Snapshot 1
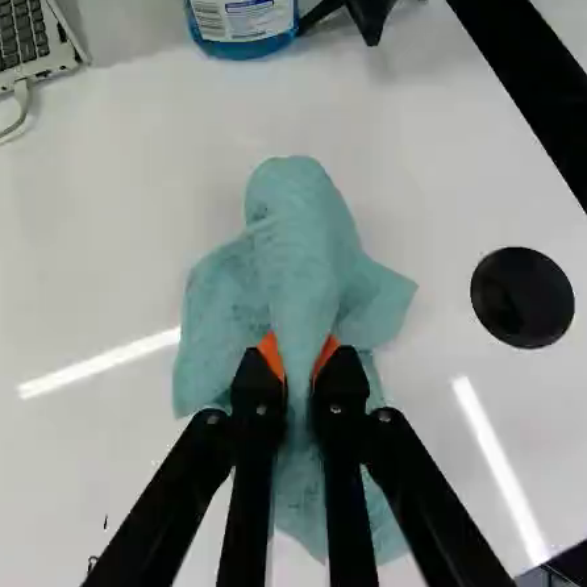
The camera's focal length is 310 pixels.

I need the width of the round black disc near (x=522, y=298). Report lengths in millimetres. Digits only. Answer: 90
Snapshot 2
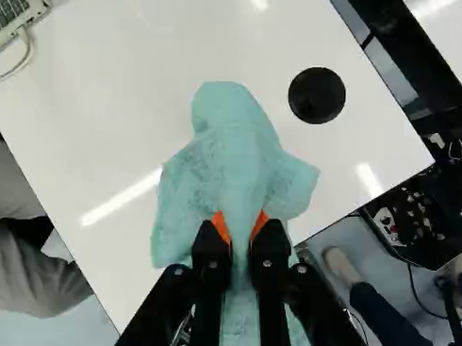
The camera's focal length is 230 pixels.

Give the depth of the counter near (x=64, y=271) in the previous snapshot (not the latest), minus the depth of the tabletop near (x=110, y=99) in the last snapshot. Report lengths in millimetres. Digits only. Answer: -102
